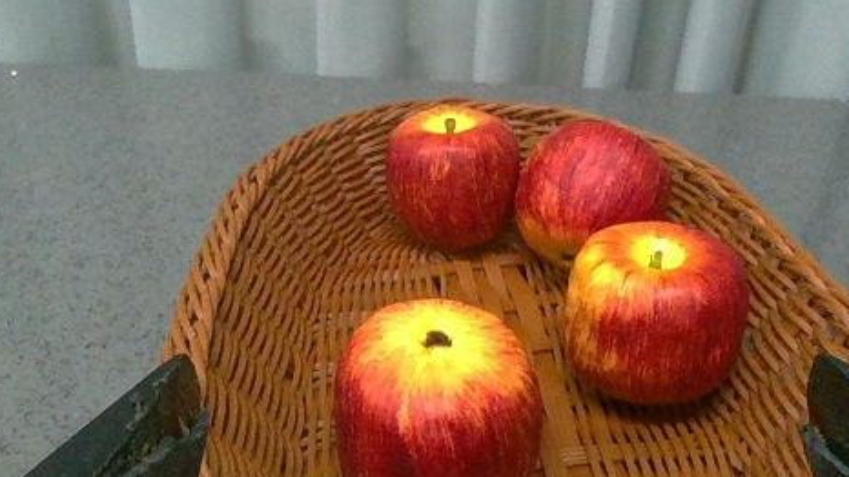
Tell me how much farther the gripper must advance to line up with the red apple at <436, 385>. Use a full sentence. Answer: The along-axis distance from the fingertips to the red apple at <436, 385> works out to 3.2 inches.
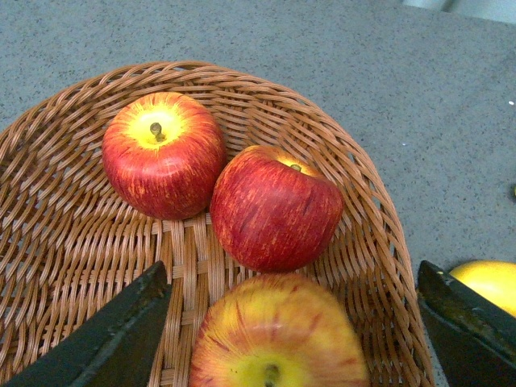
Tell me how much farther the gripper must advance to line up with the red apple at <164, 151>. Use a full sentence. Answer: The along-axis distance from the fingertips to the red apple at <164, 151> works out to 3.1 inches.
